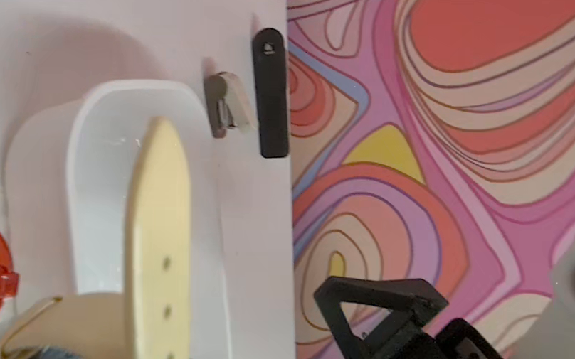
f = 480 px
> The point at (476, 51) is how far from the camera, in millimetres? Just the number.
759
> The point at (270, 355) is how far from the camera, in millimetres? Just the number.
653
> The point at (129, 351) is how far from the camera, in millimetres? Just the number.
64
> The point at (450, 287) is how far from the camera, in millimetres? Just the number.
752
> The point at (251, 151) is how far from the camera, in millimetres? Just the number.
622
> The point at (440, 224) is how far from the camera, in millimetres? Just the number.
758
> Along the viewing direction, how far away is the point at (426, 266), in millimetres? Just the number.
761
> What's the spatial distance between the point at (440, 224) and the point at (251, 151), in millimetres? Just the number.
296
